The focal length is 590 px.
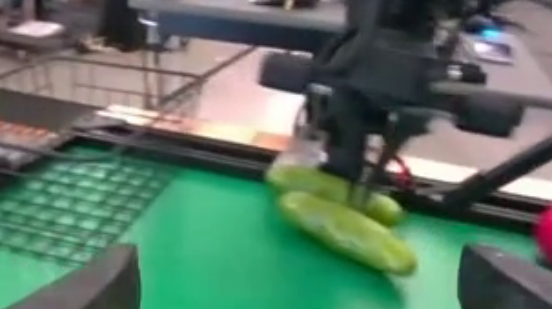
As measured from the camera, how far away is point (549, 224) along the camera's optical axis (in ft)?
1.998

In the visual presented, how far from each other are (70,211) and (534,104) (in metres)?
0.763

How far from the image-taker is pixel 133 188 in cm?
69.5

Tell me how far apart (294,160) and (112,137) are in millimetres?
255

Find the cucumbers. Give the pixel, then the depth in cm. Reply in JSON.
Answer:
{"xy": [345, 226], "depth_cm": 59.0}

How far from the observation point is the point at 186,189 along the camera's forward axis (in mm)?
707

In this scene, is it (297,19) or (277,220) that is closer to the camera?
(277,220)

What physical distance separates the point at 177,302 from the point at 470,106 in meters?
0.291

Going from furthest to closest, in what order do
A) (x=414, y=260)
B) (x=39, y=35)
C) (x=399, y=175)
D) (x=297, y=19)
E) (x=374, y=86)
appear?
(x=39, y=35)
(x=297, y=19)
(x=399, y=175)
(x=414, y=260)
(x=374, y=86)

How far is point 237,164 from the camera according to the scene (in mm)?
758

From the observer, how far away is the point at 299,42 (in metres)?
1.051

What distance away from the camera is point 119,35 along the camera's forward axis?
449.9 centimetres

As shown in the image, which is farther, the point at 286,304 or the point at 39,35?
the point at 39,35

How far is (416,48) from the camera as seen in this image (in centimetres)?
43.0

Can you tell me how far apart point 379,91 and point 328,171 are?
0.245 meters

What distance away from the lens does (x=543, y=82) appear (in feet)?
3.621

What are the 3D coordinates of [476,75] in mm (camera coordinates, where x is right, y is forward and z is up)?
(342, 1027, 135)

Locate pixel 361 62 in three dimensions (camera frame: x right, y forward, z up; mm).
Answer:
(63, 444, 68)
